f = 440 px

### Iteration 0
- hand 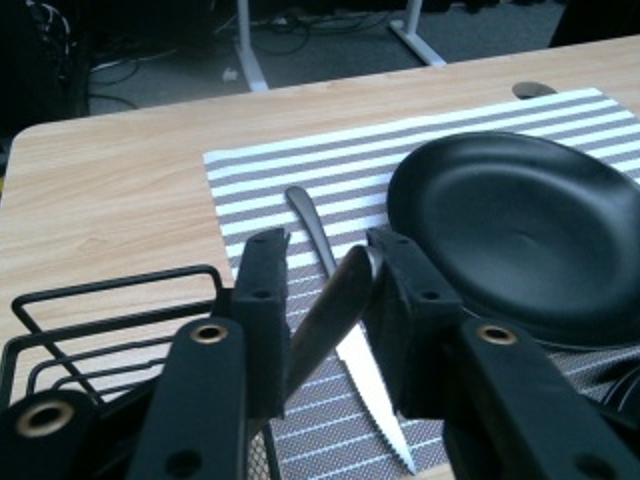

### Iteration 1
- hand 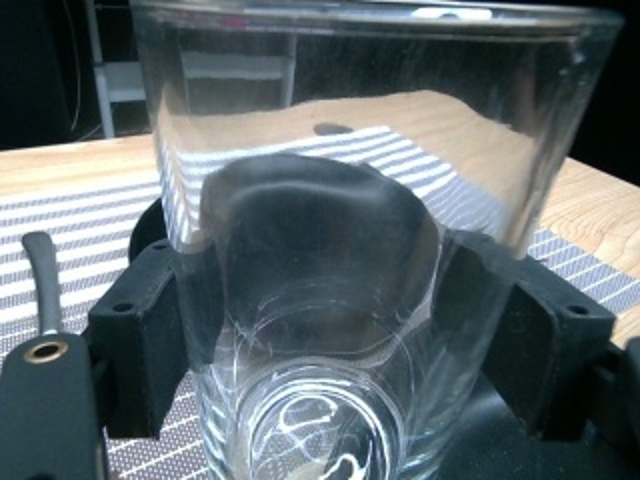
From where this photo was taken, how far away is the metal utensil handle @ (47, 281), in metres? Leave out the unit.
0.25
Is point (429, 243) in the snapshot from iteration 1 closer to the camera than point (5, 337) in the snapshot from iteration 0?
yes
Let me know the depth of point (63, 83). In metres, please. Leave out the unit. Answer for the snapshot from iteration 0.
1.29
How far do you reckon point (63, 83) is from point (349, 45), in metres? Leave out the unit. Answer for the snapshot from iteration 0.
1.15
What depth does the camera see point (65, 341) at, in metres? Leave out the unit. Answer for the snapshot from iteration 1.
0.07
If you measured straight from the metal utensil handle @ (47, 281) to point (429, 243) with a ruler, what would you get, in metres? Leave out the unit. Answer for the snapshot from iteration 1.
0.26
